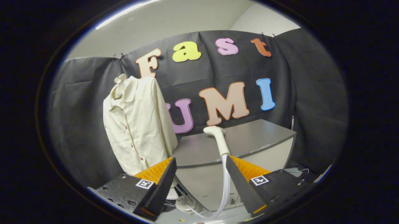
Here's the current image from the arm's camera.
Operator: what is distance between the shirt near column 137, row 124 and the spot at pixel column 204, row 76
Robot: 55.5 centimeters.
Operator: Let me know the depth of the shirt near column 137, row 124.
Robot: 36.5 centimeters.
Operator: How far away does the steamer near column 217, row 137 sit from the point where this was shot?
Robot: 44.6 centimeters.
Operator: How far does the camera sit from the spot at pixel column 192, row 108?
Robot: 71.2 centimeters.
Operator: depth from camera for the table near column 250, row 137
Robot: 43.1 centimeters.
